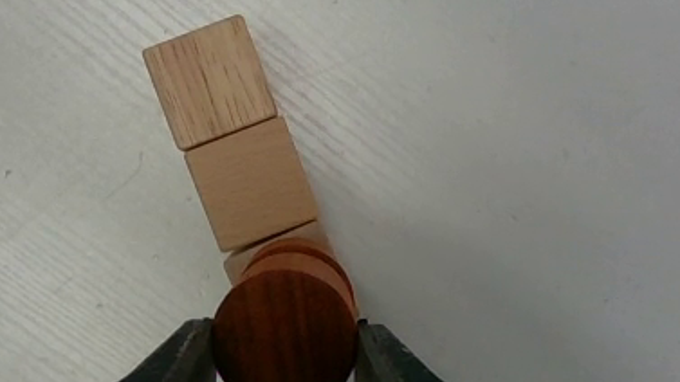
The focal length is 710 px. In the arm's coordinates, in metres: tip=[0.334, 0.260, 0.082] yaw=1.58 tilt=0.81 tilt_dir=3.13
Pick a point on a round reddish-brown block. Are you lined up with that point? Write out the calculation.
Round reddish-brown block: pixel (284, 332)
Where the gripper would land, going straight down: (282, 337)
Gap right in the image: about 0.000 m
Gap up in the image: about 0.003 m
Image right, in the arm's axes = (cos(yaw), sin(yaw)) = (cos(1.58), sin(1.58)) = (-0.009, 1.000)
Image up, in the arm's axes = (-sin(yaw), cos(yaw)) = (-1.000, -0.009)
Move = gap right * image right + gap up * image up = 0.000 * (-0.009, 1.000) + 0.003 * (-1.000, -0.009) = (-0.003, 0.000) m
Goal = tip + move = (0.334, 0.260) + (-0.003, 0.000) = (0.331, 0.260) m
Length of the move = sqrt((-0.003)^2 + 0.000^2) = 0.003 m
Lined up (within 0.02 m)? 0.003 < 0.02, so yes
